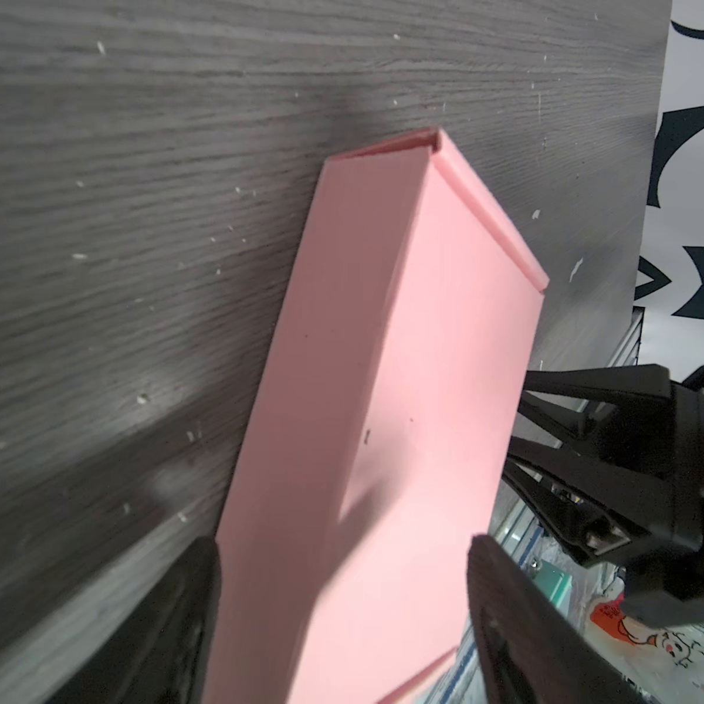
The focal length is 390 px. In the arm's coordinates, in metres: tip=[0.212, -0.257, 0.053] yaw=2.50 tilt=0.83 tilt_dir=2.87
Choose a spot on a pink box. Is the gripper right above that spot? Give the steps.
Pink box: at (402, 366)
Where the gripper would land: (336, 561)
Gap right in the image: about 0.018 m
Gap up in the image: about 0.043 m
Image right, in the arm's axes = (cos(yaw), sin(yaw)) = (cos(2.50), sin(2.50)) = (-0.801, 0.598)
Image up, in the arm's axes = (-sin(yaw), cos(yaw)) = (-0.598, -0.801)
Move = gap right * image right + gap up * image up = 0.018 * (-0.801, 0.598) + 0.043 * (-0.598, -0.801) = (-0.040, -0.024) m
Target = tip + move = (0.212, -0.257) + (-0.040, -0.024) = (0.172, -0.281) m
Distance to move = sqrt((-0.040)^2 + (-0.024)^2) = 0.047 m
Lined up (within 0.02 m)? 0.047 >= 0.02, so no
